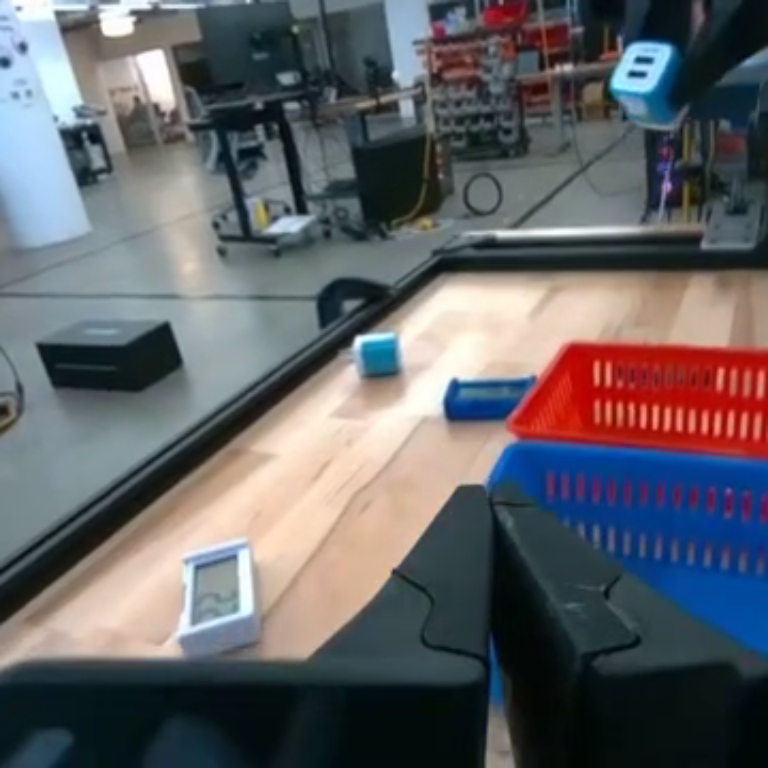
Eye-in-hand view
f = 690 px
<question>What advance is still needed to bring the fingertips level with the blue perforated plastic tray located at [762, 540]?</question>
<answer>About 0.158 m.</answer>
<question>How much should the claw move across and up or down to aim at the blue perforated plastic tray located at [762, 540]?</question>
<answer>Right by 0.134 m, down by 0.105 m.</answer>
